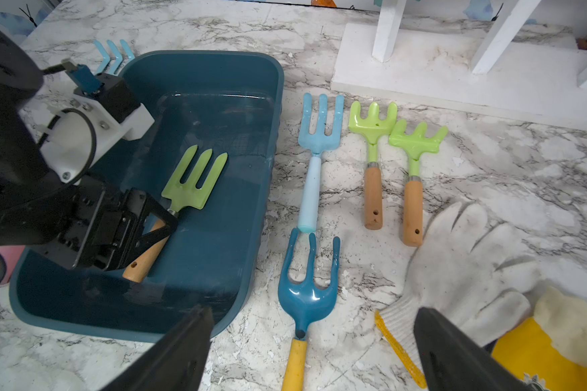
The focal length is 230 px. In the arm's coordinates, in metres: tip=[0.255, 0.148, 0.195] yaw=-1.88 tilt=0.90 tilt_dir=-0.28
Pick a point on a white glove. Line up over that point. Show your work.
White glove: pixel (472, 268)
Going straight down, the gripper lands at: (313, 314)
Error right in the picture ~ 0.187 m
Error up in the picture ~ 0.048 m
Picture right, in the arm's axes = (cos(yaw), sin(yaw)) = (cos(-1.88), sin(-1.88)) = (-0.304, -0.953)
Picture up, in the arm's axes = (-sin(yaw), cos(yaw)) = (0.953, -0.304)
Move = error right * picture right + error up * picture up = 0.187 * (-0.304, -0.953) + 0.048 * (0.953, -0.304) = (-0.011, -0.193) m
Target = tip + move = (0.255, 0.148) + (-0.011, -0.193) = (0.244, -0.045) m
Length of the move = sqrt((-0.011)**2 + (-0.193)**2) = 0.193 m
Lined up before the move (within 0.02 m)? 0.193 >= 0.02, so no
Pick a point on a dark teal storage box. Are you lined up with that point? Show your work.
Dark teal storage box: pixel (211, 239)
Going straight down, the gripper lands at: (313, 314)
Error right in the picture ~ -0.136 m
Error up in the picture ~ 0.080 m
Picture right, in the arm's axes = (cos(yaw), sin(yaw)) = (cos(-1.88), sin(-1.88)) = (-0.304, -0.953)
Picture up, in the arm's axes = (-sin(yaw), cos(yaw)) = (0.953, -0.304)
Move = error right * picture right + error up * picture up = -0.136 * (-0.304, -0.953) + 0.080 * (0.953, -0.304) = (0.118, 0.105) m
Target = tip + move = (0.255, 0.148) + (0.118, 0.105) = (0.373, 0.253) m
Length of the move = sqrt(0.118**2 + 0.105**2) = 0.158 m
Lined up (within 0.02 m)? 0.158 >= 0.02, so no
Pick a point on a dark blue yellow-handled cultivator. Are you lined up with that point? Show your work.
Dark blue yellow-handled cultivator: pixel (306, 295)
Going straight down, the gripper lands at: (313, 314)
Error right in the picture ~ -0.008 m
Error up in the picture ~ 0.019 m
Picture right, in the arm's axes = (cos(yaw), sin(yaw)) = (cos(-1.88), sin(-1.88)) = (-0.304, -0.953)
Picture up, in the arm's axes = (-sin(yaw), cos(yaw)) = (0.953, -0.304)
Move = error right * picture right + error up * picture up = -0.008 * (-0.304, -0.953) + 0.019 * (0.953, -0.304) = (0.021, 0.002) m
Target = tip + move = (0.255, 0.148) + (0.021, 0.002) = (0.276, 0.150) m
Length of the move = sqrt(0.021**2 + 0.002**2) = 0.021 m
Lined up (within 0.02 m)? 0.021 >= 0.02, so no
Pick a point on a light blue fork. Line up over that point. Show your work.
Light blue fork: pixel (319, 136)
Going straight down, the gripper lands at: (313, 314)
Error right in the picture ~ 0.009 m
Error up in the picture ~ 0.232 m
Picture right, in the arm's axes = (cos(yaw), sin(yaw)) = (cos(-1.88), sin(-1.88)) = (-0.304, -0.953)
Picture up, in the arm's axes = (-sin(yaw), cos(yaw)) = (0.953, -0.304)
Move = error right * picture right + error up * picture up = 0.009 * (-0.304, -0.953) + 0.232 * (0.953, -0.304) = (0.218, -0.079) m
Target = tip + move = (0.255, 0.148) + (0.218, -0.079) = (0.473, 0.069) m
Length of the move = sqrt(0.218**2 + (-0.079)**2) = 0.232 m
Lined up before the move (within 0.02 m)? 0.232 >= 0.02, so no
